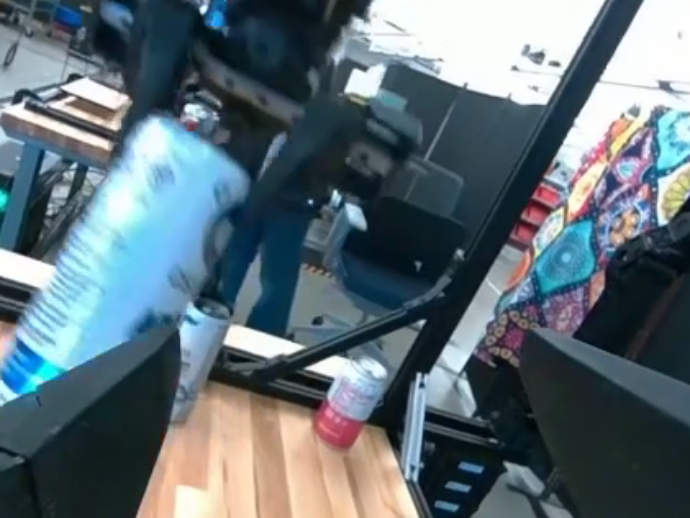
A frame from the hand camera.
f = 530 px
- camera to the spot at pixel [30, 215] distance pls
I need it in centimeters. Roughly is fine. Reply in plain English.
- The distance from the camera to the spot at pixel [30, 215] is 178 cm.
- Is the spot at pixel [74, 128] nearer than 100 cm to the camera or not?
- Nope.
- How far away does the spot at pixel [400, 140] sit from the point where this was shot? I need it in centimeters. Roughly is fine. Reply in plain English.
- Looking through the camera, the spot at pixel [400, 140] is about 28 cm away.
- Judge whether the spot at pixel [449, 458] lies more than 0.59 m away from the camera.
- Yep.
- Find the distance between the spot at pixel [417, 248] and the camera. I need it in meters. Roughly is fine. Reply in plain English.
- From where the picture was taken, the spot at pixel [417, 248] is about 2.85 m away.
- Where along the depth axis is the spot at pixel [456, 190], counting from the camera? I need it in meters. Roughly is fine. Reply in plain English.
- The spot at pixel [456, 190] sits 2.90 m from the camera.
